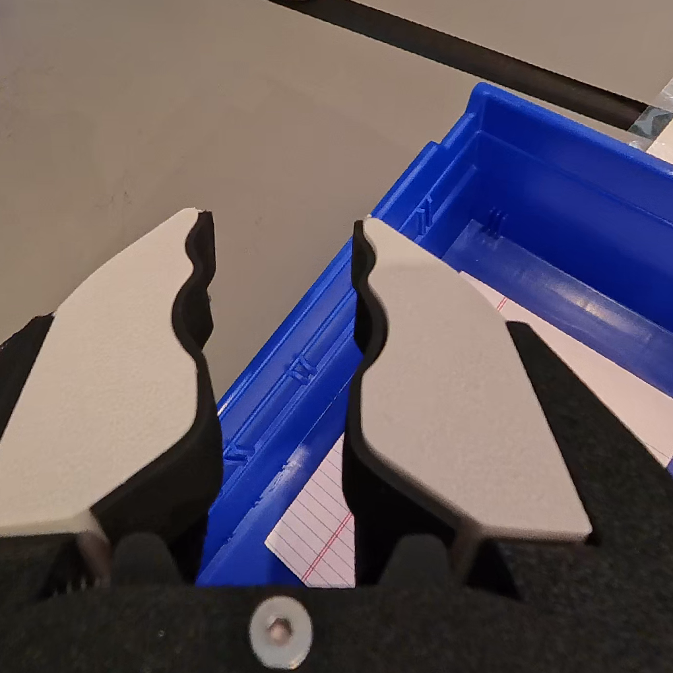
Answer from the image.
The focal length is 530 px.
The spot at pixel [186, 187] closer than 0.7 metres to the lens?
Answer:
Yep
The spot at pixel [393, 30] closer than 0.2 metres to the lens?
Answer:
Nope
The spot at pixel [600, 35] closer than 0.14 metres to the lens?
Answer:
Nope
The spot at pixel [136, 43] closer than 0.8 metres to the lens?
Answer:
Yep
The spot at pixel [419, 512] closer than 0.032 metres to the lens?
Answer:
Nope
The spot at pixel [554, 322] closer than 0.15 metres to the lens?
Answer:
Nope
